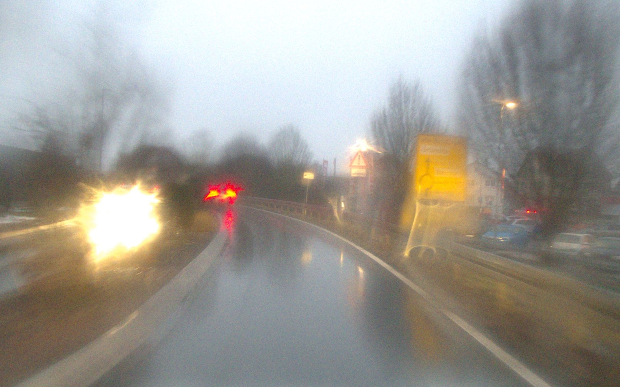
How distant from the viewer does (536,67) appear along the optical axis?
38.8 ft

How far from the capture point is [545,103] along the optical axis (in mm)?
11773

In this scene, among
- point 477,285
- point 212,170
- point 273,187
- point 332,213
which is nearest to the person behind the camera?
point 477,285

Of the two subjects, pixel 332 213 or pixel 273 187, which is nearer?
pixel 332 213

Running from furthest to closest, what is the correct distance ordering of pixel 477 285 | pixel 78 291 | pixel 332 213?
1. pixel 332 213
2. pixel 477 285
3. pixel 78 291

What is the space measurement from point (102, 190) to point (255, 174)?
5261cm

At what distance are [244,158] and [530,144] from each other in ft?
152

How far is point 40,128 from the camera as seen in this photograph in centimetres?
705

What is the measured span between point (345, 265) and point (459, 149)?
789cm

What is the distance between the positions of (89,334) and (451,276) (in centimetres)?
694

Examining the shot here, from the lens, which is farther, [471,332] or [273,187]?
[273,187]

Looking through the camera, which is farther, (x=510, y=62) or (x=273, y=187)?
(x=273, y=187)

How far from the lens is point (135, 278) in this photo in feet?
27.4

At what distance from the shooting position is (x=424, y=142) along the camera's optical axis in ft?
49.3

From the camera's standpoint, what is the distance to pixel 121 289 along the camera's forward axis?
7439 millimetres

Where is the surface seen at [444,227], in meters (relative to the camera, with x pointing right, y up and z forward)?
(9.92, -2.41, 40.96)

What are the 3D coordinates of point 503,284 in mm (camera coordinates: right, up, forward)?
(2711, -1222, 7823)

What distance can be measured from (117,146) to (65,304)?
75.9 inches

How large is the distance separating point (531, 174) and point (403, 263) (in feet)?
12.1

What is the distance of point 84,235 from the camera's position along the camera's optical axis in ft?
24.2

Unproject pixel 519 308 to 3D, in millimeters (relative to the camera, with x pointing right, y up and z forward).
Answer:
(2793, -1461, 7440)

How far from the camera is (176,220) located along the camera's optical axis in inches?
600

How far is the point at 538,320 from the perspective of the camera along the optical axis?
691cm
